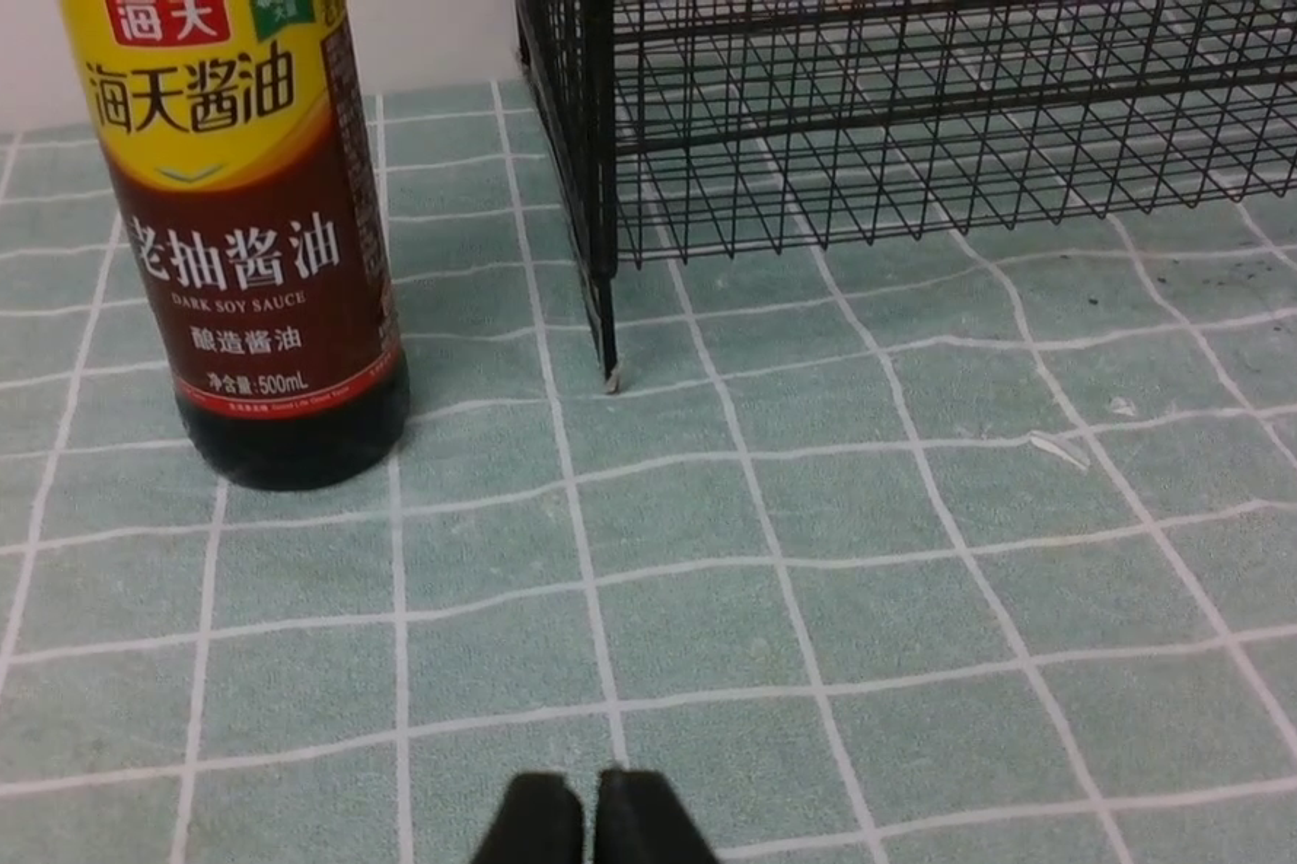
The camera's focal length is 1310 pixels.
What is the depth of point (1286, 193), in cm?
45.5
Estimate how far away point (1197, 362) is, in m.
0.38
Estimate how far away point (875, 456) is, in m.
0.35
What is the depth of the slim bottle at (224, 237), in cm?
30.4
